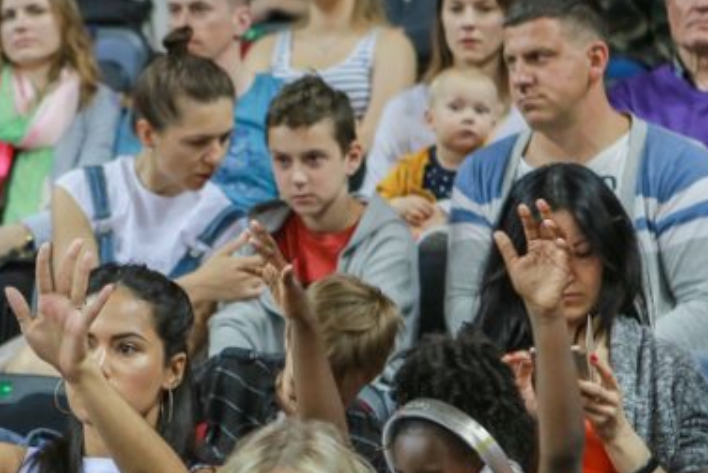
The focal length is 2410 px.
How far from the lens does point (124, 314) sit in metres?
3.68

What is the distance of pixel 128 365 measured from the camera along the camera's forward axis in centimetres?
366

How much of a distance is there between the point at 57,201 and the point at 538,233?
7.76 ft

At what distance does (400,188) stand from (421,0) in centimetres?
145

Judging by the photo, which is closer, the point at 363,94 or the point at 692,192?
the point at 692,192

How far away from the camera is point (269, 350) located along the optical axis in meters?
4.98

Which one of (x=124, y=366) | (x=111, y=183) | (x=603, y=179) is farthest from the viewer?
(x=111, y=183)

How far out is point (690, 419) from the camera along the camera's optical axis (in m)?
4.17

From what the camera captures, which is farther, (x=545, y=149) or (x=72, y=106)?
(x=72, y=106)

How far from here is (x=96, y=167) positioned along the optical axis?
5.58 meters

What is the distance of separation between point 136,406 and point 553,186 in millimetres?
867

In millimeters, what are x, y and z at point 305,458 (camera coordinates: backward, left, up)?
(-2777, 56, -257)

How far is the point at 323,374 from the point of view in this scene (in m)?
3.62

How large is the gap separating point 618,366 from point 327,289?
1.68 feet

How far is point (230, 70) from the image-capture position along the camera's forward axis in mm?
6717

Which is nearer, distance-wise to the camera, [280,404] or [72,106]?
[280,404]

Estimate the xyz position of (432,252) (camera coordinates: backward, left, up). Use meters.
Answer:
(-5.32, -0.17, -0.04)

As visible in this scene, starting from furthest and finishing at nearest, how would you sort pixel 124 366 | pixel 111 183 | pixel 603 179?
pixel 111 183
pixel 603 179
pixel 124 366

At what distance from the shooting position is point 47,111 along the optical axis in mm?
6254

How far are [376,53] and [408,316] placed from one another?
5.09 feet

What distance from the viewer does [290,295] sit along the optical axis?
3.56m

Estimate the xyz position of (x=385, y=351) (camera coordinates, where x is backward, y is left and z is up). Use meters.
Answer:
(-4.16, -0.05, -0.20)

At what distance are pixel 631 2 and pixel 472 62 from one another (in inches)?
30.1
